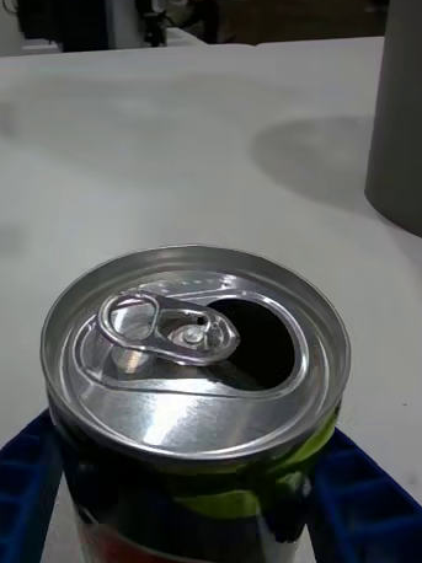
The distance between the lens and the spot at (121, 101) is 534 mm.
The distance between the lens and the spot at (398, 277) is 283 mm.
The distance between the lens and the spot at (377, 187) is 342 mm.
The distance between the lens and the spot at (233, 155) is 418 mm.
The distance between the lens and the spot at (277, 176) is 388 mm.
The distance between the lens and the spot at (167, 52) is 756 mm.
